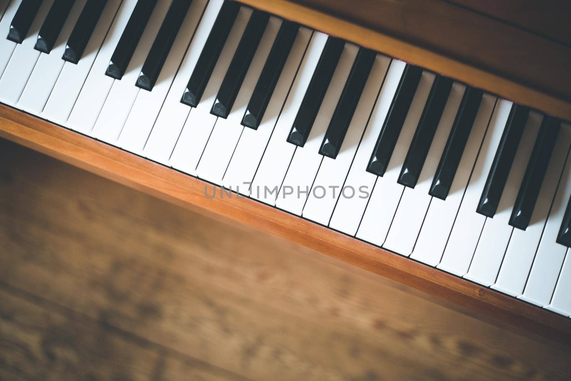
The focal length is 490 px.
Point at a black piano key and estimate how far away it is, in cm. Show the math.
Pixel: (502, 160)
Edge pixels: (485, 215), (522, 105)
Size in the image = √((522 - 485)² + (215 - 105)²) = 116 px
True size ≈ 9.5 cm
Distance from the camera = focal length × true size / size in the image = 490 × 9.5 / 116 = 40.1 cm
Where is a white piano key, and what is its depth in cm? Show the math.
Pixel: (389, 183)
Edge pixels: (369, 241), (429, 73)
Size in the image = √((429 - 369)² + (241 - 73)²) = 178 px
True size ≈ 14.6 cm
Distance from the camera = focal length × true size / size in the image = 490 × 14.6 / 178 = 40.2 cm
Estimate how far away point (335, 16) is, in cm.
40.8
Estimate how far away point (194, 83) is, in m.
0.402
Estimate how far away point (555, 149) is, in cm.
41.0
